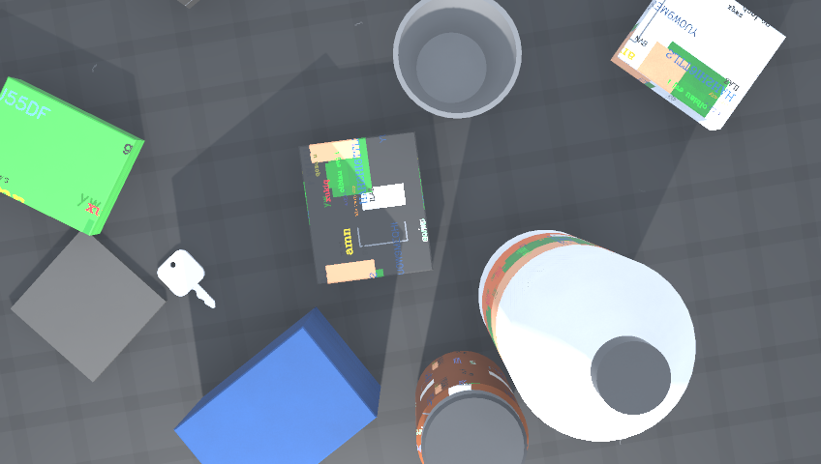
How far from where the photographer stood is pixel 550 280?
21.46 inches

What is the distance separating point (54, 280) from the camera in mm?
777

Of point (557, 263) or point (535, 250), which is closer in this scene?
point (557, 263)

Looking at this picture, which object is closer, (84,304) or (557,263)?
(557,263)

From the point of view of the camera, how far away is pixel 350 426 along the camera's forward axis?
0.689m

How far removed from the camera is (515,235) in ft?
2.567

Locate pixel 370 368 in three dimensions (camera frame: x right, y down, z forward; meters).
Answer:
(-0.027, 0.091, 0.787)

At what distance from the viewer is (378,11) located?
775mm

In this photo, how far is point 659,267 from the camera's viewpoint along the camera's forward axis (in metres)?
0.784

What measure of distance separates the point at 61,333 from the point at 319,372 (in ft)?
0.657

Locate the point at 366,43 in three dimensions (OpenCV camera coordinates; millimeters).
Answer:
(-29, -124, 776)

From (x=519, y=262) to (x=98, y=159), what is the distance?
0.937 ft

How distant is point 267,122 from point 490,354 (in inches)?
8.40

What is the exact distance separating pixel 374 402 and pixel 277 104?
0.682 feet

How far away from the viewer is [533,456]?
790mm

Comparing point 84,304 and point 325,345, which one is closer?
point 325,345

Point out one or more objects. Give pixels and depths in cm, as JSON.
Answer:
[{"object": "box", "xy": [286, 401], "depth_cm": 68.8}]

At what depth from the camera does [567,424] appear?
1.780 ft
